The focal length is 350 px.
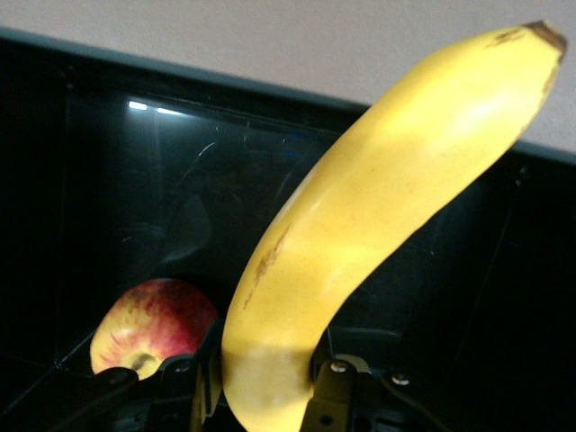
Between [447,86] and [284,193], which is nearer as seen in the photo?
[447,86]

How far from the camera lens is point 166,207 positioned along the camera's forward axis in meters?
0.236

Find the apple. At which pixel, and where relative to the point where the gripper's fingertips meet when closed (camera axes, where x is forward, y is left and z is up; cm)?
(153,326), offset (2.2, 6.4, 0.5)

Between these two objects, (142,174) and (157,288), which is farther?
(142,174)

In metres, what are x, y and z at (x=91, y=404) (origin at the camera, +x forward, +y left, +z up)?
(0.097, 0.056, -0.052)

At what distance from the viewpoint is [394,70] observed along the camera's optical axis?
0.211 m

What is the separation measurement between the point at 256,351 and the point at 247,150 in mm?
139

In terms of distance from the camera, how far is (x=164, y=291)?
8.13 inches

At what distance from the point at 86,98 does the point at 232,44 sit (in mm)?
100

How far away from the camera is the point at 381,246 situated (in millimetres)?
105

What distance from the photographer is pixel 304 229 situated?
103 millimetres

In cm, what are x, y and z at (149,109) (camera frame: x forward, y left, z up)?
(22.1, 9.0, 7.0)

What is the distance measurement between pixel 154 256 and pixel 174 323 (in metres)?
0.070

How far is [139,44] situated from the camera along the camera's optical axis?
8.40 inches

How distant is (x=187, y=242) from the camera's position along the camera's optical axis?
242mm

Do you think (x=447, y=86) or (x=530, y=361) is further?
(x=530, y=361)

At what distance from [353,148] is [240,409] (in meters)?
0.104

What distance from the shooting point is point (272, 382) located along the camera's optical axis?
123 mm
